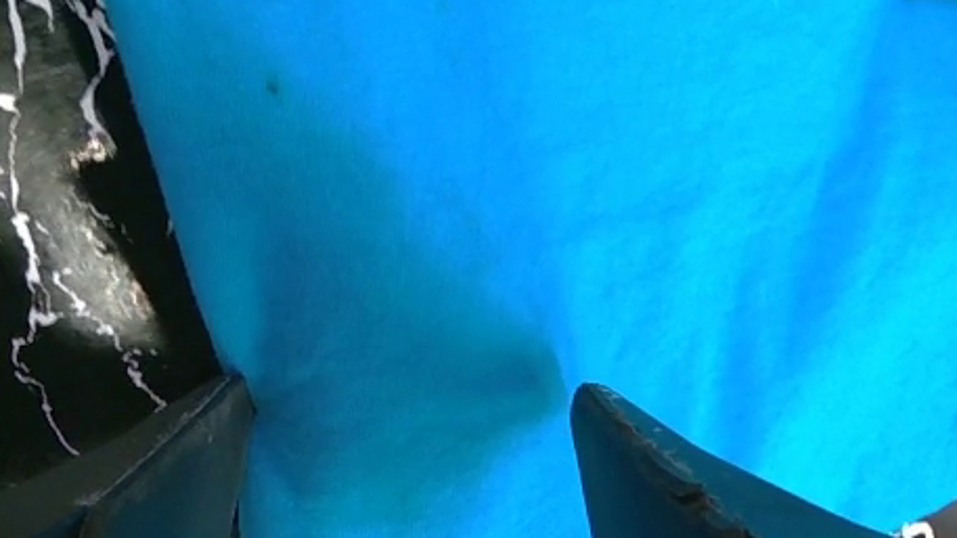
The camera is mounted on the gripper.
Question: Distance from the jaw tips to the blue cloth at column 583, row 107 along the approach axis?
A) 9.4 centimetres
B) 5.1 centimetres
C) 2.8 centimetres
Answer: B

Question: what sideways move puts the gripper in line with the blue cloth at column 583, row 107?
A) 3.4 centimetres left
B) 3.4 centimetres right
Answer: B

